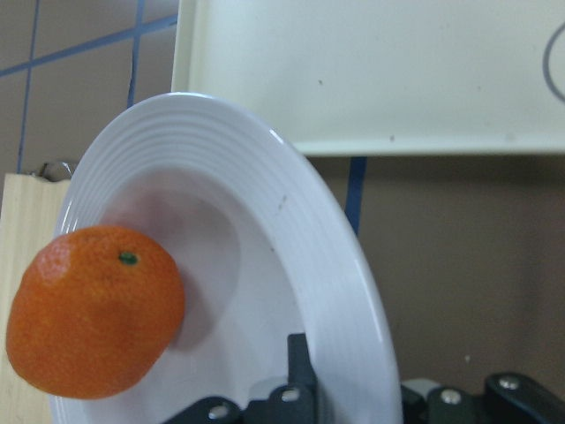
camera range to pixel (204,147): 15.4 centimeters.
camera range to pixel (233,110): 14.3 centimeters.
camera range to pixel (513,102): 18.9 centimeters.
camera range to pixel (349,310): 11.5 centimeters.
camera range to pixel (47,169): 47.2 centimeters.
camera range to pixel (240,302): 17.6 centimeters.
